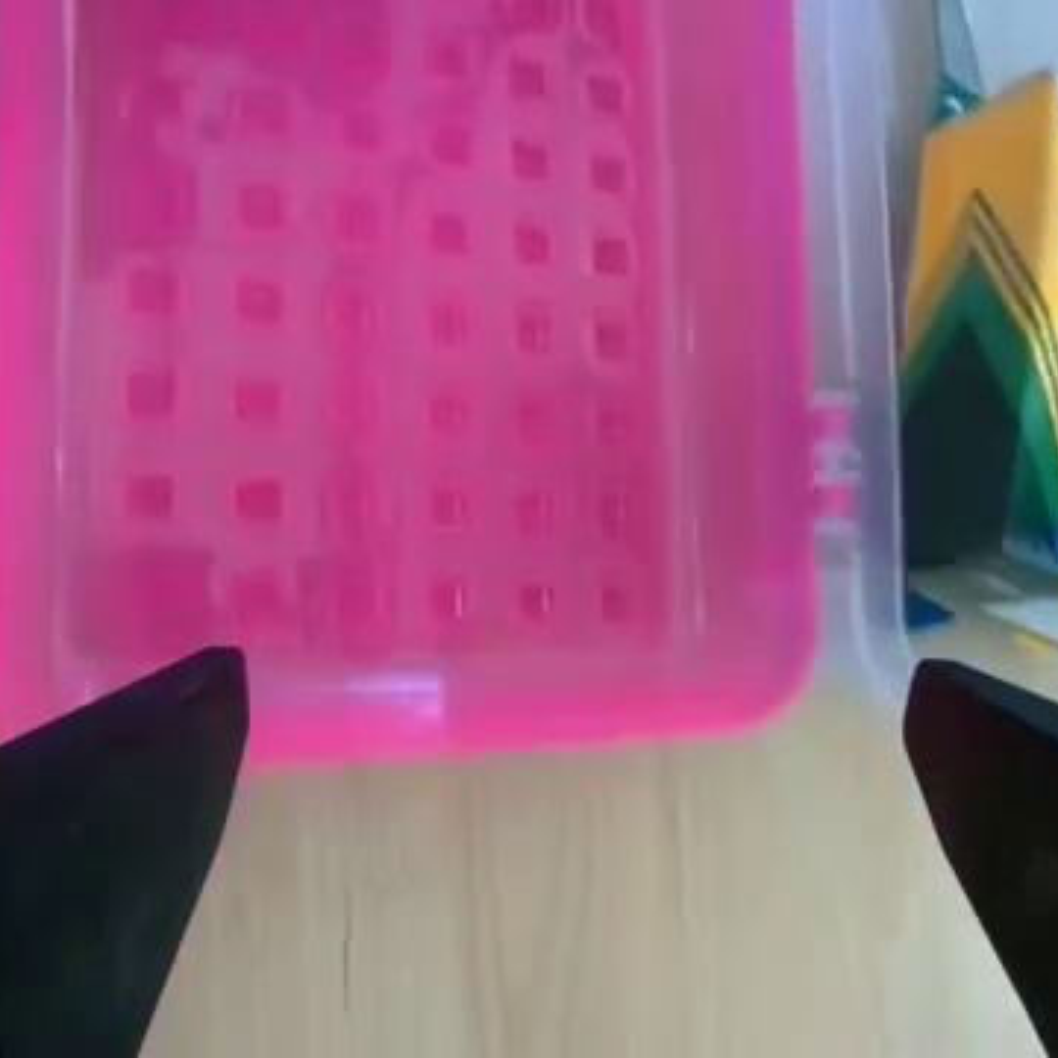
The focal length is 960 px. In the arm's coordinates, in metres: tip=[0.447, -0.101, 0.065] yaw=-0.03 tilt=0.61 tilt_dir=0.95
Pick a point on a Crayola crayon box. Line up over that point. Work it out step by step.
Crayola crayon box: at (1056, 274)
Going straight down, the gripper lands at: (420, 697)
Error right in the picture ≈ 0.115 m
Error up in the picture ≈ 0.079 m
Picture right, in the arm's axes = (cos(yaw), sin(yaw)) = (cos(-0.03), sin(-0.03)) = (1.000, -0.030)
Picture up, in the arm's axes = (-sin(yaw), cos(yaw)) = (0.030, 1.000)
Move = error right × picture right + error up × picture up = 0.115 × (1.000, -0.030) + 0.079 × (0.030, 1.000) = (0.117, 0.076) m
New position = tip + move = (0.447, -0.101) + (0.117, 0.076) = (0.564, -0.025) m
Length of the move = √(0.117² + 0.076²) = 0.140 m
Lined up to begin with (within 0.02 m)? 0.140 ≥ 0.02, so no
